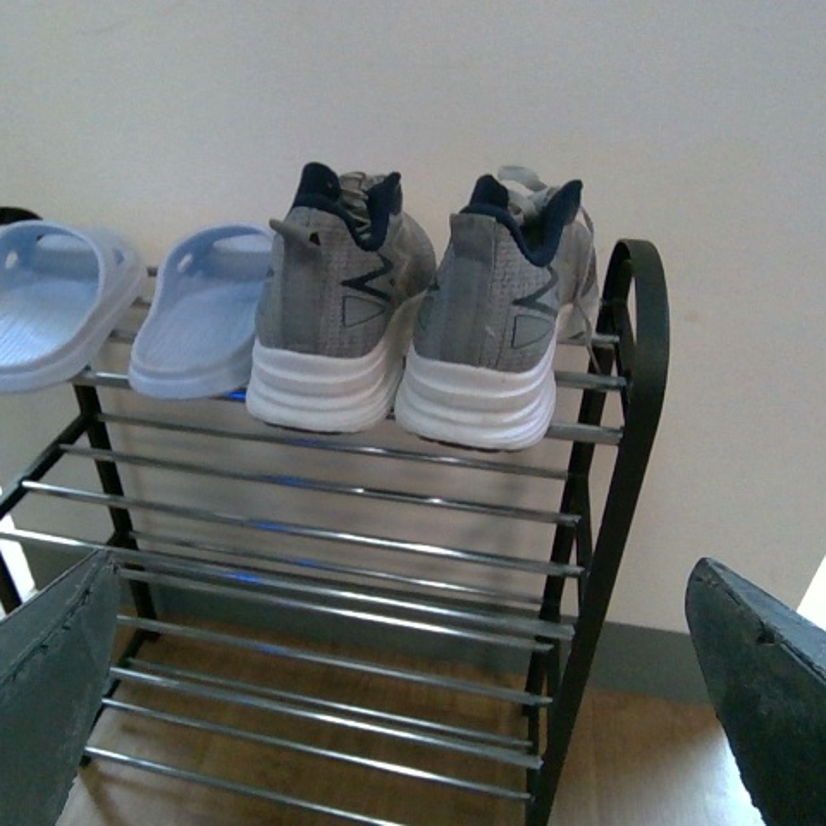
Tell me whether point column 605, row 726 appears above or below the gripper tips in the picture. below
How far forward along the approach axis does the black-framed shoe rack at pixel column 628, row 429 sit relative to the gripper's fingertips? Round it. 22 cm
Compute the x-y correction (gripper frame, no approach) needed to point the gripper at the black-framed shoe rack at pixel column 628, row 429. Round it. right: 13 cm, down: 11 cm
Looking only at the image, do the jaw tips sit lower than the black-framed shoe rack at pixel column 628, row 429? yes
